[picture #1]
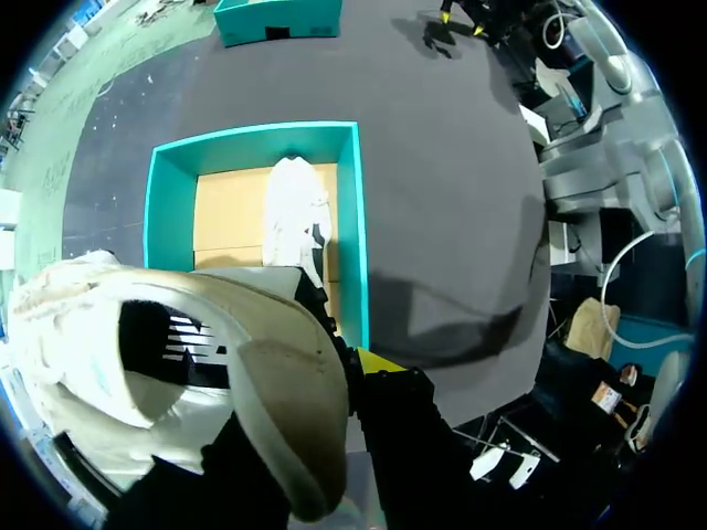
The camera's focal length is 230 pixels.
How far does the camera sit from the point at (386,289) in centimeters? 43
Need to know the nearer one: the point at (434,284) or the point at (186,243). point at (186,243)
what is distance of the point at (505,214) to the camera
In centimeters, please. 47
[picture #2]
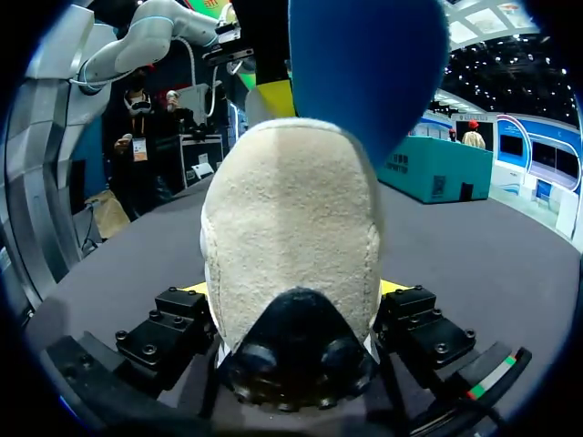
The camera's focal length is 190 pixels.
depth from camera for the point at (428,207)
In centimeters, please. 33
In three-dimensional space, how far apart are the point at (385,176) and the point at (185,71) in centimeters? 563
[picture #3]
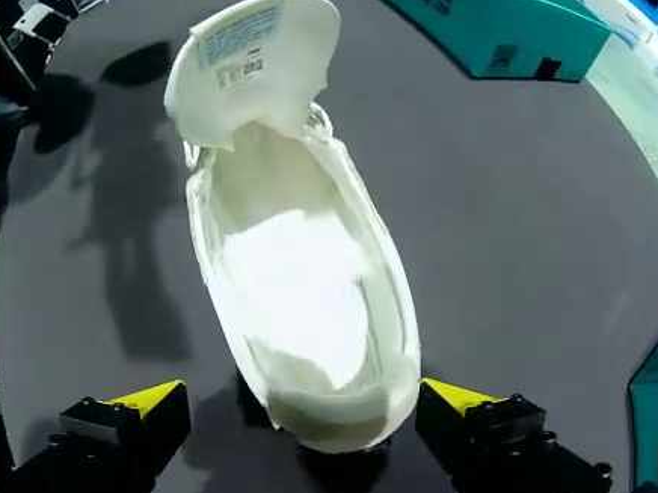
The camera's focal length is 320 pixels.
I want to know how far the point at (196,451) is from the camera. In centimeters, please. 17
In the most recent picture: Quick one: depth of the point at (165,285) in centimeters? 22
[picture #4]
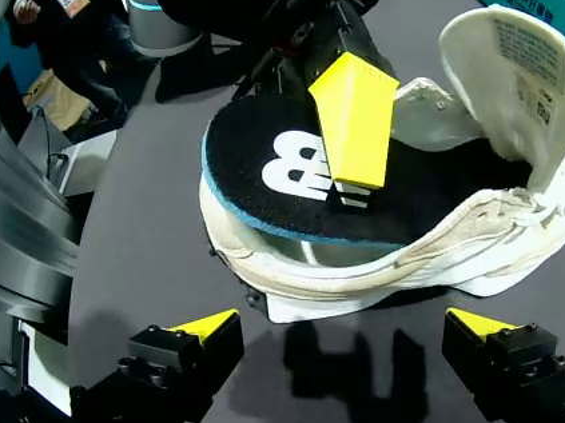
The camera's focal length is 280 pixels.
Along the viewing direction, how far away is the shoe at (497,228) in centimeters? 10
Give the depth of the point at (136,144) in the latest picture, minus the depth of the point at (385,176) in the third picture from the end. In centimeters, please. -18
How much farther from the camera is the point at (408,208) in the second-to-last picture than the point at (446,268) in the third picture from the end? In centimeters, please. 10
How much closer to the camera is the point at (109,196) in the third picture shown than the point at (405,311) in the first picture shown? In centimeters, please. 19
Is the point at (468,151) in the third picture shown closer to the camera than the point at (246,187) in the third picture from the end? no
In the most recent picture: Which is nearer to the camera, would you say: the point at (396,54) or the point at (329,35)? point at (329,35)
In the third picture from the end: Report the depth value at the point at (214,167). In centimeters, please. 238
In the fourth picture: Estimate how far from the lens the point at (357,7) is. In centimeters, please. 10
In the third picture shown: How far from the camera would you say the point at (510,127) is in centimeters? 31
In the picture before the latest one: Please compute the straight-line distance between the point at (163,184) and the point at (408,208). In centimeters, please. 21
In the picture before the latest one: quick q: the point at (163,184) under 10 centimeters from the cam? no
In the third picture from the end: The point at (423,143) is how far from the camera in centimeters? 32
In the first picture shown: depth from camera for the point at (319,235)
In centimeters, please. 34
